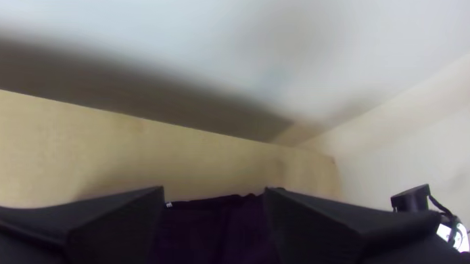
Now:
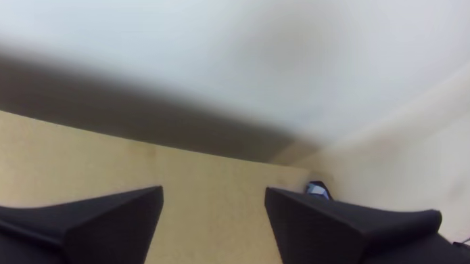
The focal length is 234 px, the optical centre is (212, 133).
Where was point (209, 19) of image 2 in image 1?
out of view
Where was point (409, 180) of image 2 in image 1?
[411, 166]
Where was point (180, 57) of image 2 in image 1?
[172, 30]
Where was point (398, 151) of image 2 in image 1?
[400, 136]
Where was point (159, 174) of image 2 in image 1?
[146, 151]
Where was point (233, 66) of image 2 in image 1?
[228, 39]
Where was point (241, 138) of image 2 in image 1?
[238, 119]
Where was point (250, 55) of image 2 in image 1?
[246, 27]
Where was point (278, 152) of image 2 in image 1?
[277, 133]
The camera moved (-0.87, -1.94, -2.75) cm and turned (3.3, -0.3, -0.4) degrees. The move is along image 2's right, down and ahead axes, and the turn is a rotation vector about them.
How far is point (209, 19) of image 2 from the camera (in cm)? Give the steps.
In image 1: out of view, so can't triangulate
Depth by eye ≈ 36.5 cm
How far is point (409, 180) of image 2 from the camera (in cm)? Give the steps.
In image 1: (411, 166)
Lens distortion: too large to triangulate
Depth by eye ≈ 77.4 cm
